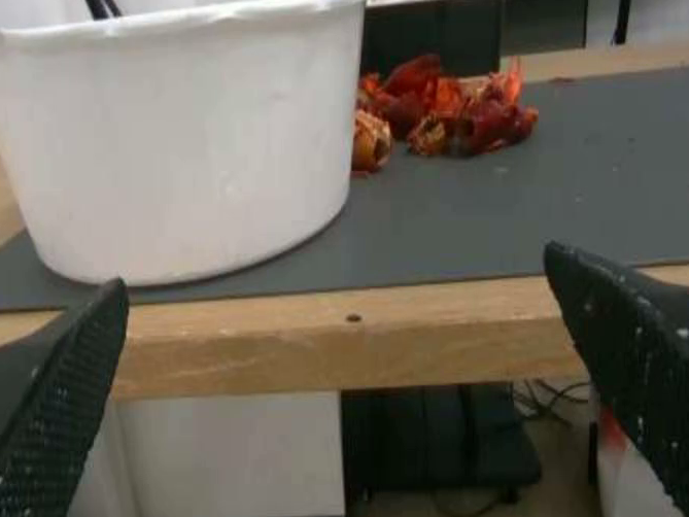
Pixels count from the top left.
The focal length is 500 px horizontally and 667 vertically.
In camera coordinates, the spot at pixel x=153, y=186 has a depth of 8.0 inches.
In camera coordinates, the spot at pixel x=13, y=439 has a depth of 2.7 inches.
In camera coordinates, the spot at pixel x=60, y=459 has a depth of 3.2 inches.
